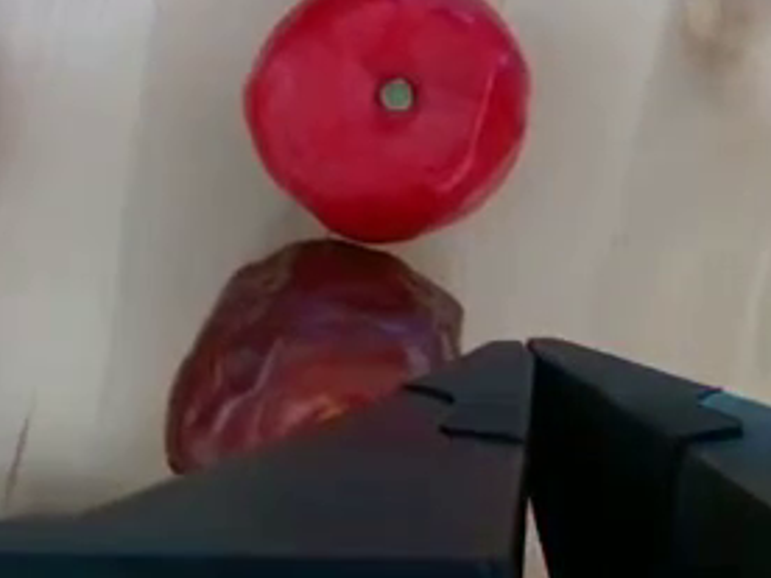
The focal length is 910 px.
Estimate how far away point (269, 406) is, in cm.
19.1
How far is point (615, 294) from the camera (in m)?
0.282
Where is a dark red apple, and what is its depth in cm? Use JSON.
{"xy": [311, 344], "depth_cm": 19.4}
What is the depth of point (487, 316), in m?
0.280
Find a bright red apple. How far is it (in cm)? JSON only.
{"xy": [384, 104], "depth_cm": 20.5}
